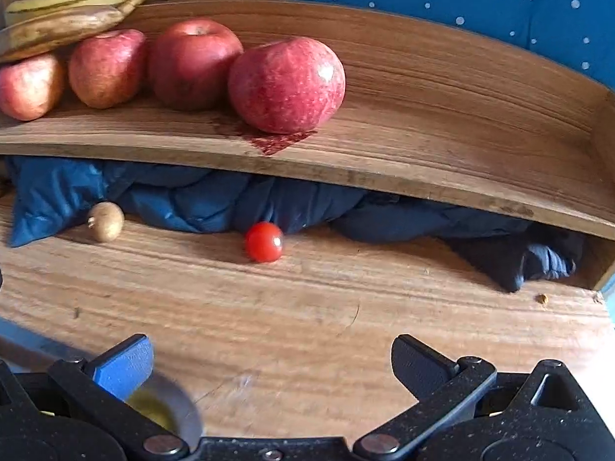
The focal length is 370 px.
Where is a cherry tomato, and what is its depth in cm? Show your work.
Position in the image: (263, 239)
Opposite edges: (264, 221), (264, 262)
Span in the image = 262 − 221 = 41 px
Actual span ≈ 2.5 cm
Distance from the camera = focal length × actual span / span in the image = 370 × 2.5 / 41 = 22.6 cm
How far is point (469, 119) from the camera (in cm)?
24.7
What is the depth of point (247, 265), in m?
0.237
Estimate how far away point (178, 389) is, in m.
0.165
